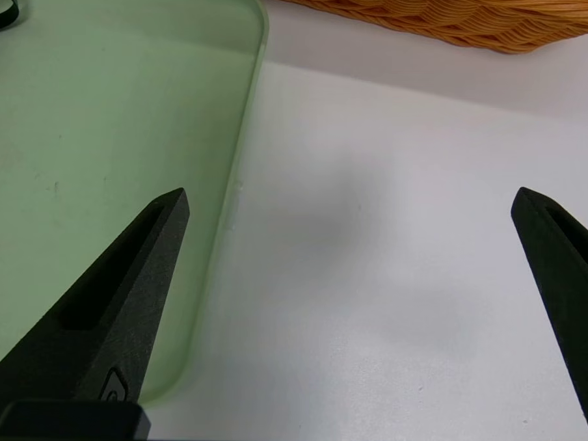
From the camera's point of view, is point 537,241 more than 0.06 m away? yes
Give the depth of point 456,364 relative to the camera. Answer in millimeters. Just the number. 243
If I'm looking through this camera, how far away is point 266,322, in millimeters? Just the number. 249
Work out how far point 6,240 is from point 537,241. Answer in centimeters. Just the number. 28.1
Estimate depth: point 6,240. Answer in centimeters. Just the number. 25.9
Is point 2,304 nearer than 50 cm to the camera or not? yes
